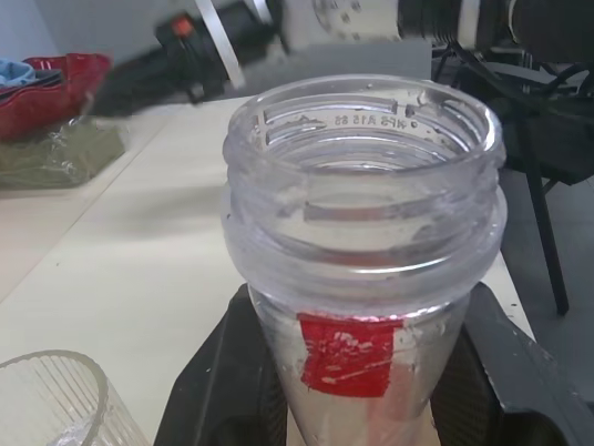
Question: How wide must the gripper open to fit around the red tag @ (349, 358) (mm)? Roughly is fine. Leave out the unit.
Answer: 11

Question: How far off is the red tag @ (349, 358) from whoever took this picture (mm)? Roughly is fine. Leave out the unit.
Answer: 58

